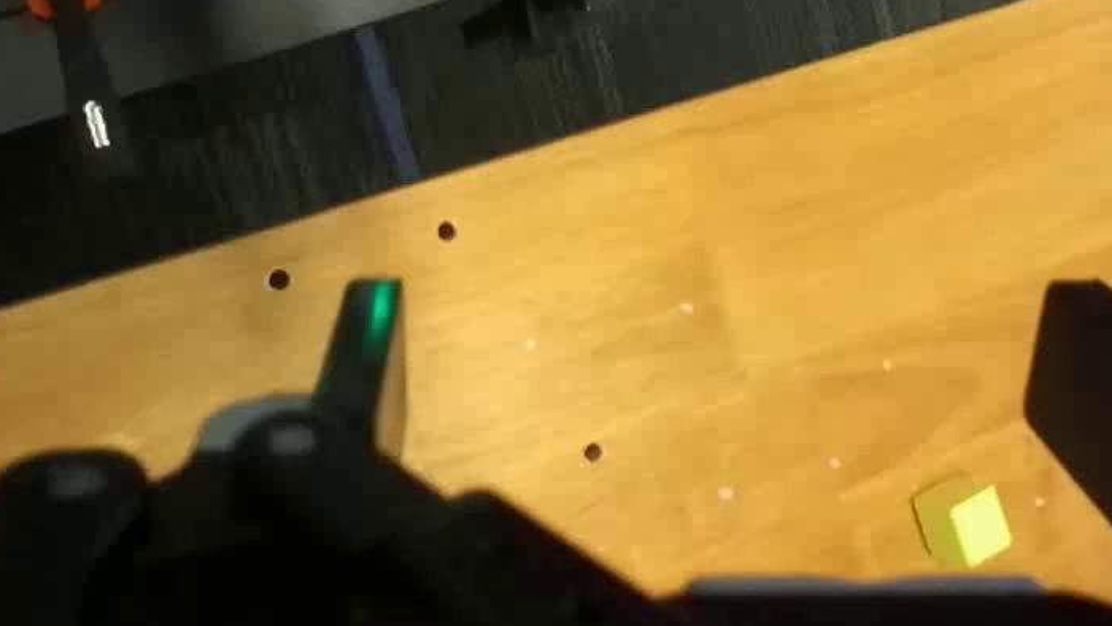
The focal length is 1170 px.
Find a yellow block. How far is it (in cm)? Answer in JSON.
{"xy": [963, 525], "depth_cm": 63.1}
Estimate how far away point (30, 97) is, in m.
0.52
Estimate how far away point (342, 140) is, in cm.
132.2
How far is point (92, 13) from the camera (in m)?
0.52
